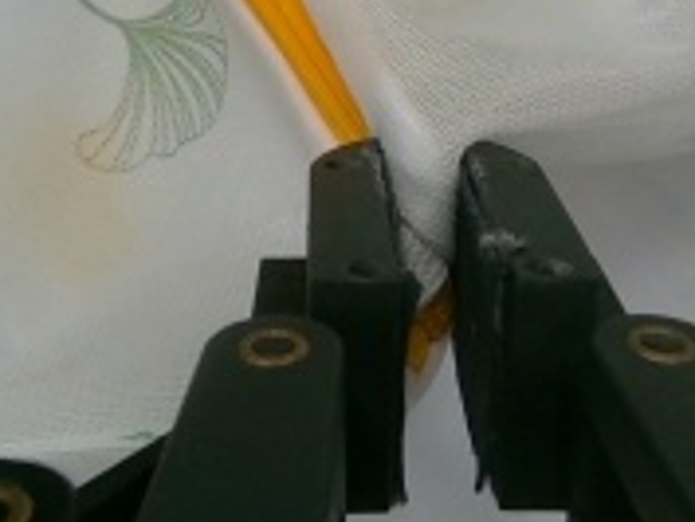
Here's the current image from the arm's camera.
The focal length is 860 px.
Q1. Estimate the extra distance from the camera to the spot at (x=53, y=21) compared with the spot at (x=598, y=198).
A1. 48mm

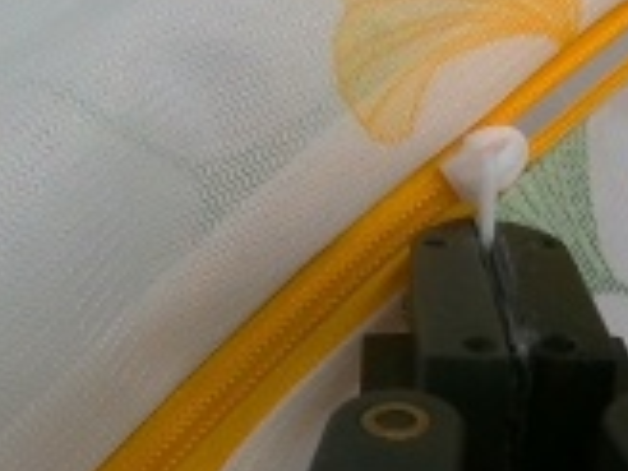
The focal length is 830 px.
Q2. Estimate the extra distance from the camera to the spot at (x=599, y=101) compared with the spot at (x=358, y=426).
A2. 86mm

